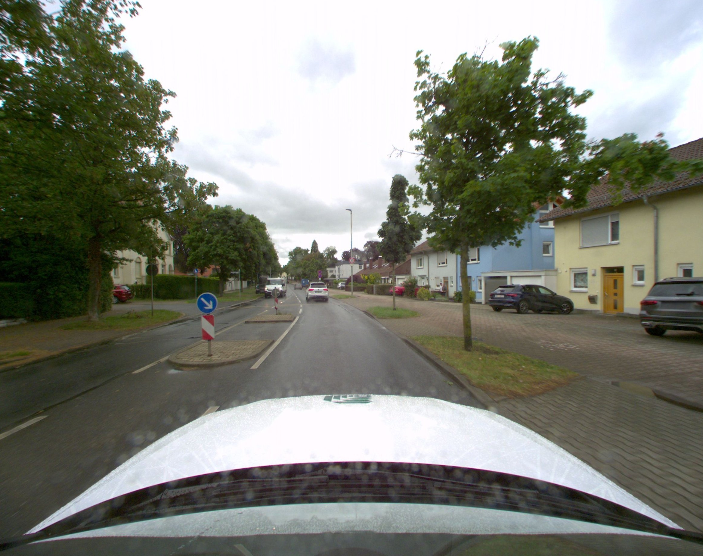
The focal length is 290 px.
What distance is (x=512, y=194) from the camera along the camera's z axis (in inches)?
225

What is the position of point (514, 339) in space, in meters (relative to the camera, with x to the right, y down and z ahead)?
(4.62, 1.74, 8.42)

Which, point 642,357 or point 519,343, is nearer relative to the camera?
point 642,357

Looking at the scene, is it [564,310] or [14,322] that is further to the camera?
[564,310]

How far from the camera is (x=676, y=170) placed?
513 centimetres

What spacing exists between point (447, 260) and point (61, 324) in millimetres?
28472

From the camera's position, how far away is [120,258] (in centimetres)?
1620

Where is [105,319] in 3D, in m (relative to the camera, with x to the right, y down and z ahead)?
(-10.20, 1.70, 11.72)

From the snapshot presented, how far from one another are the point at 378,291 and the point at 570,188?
2644cm

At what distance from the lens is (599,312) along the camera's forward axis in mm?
15528

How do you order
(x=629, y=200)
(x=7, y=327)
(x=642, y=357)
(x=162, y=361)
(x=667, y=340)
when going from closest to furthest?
(x=162, y=361), (x=642, y=357), (x=667, y=340), (x=7, y=327), (x=629, y=200)

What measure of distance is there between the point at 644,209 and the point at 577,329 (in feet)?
29.0

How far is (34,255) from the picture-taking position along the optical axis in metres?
12.6

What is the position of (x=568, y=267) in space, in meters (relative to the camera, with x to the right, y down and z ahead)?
(12.52, -0.60, 17.31)

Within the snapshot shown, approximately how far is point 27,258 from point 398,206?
605 inches

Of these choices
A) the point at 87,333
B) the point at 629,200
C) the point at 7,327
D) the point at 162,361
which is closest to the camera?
the point at 162,361

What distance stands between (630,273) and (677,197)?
3522mm

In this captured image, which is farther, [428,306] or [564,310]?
[428,306]

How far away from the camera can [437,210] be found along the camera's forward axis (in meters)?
7.08

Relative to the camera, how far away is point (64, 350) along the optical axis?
7.53m

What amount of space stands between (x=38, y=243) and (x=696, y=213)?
2795cm

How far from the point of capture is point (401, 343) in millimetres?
7522

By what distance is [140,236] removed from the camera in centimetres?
1241
